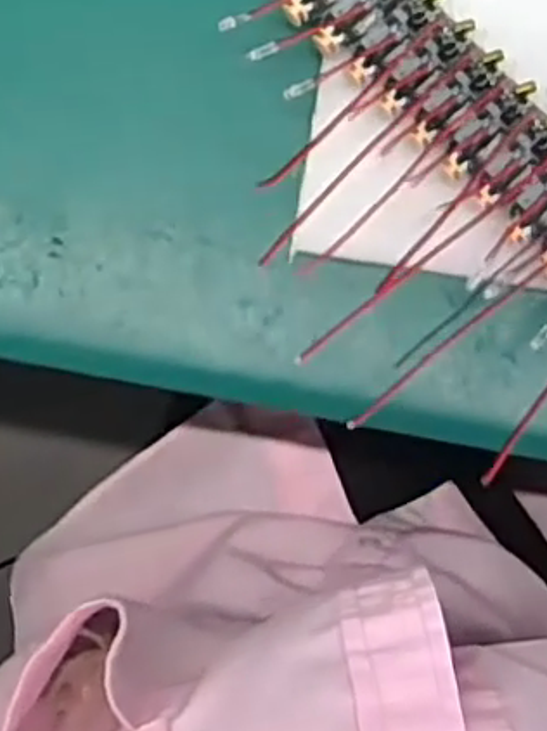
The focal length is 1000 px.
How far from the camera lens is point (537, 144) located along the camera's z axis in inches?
13.47

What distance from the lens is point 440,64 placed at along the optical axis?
0.344 m

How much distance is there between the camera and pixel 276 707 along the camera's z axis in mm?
267

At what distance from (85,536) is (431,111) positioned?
316 millimetres

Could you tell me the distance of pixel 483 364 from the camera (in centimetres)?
35.6

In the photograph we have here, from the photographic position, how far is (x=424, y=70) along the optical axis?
34.3 centimetres

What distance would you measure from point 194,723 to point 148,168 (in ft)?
0.603

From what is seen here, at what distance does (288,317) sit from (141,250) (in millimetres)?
58

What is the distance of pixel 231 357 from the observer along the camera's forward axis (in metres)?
0.363

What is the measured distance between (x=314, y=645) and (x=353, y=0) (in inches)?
8.40

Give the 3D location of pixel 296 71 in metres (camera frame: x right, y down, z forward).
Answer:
(0.008, -0.106, 0.354)

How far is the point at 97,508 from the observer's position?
56.0cm

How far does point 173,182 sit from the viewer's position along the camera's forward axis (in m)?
0.362

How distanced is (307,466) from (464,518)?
10.5 cm

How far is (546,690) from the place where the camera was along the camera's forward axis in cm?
30.6

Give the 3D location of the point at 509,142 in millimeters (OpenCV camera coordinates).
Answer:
(84, -79, 343)

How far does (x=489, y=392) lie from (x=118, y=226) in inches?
5.68

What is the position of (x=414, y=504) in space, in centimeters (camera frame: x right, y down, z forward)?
(8.2, 7.8, 58.3)
